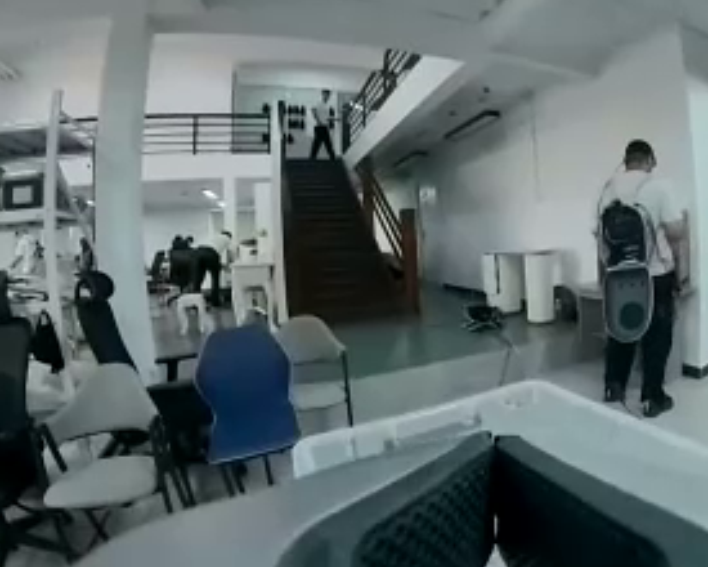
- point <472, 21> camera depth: 8.1 feet
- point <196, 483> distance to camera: 6.8 feet
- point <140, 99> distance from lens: 7.4 feet
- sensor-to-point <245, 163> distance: 22.4 feet
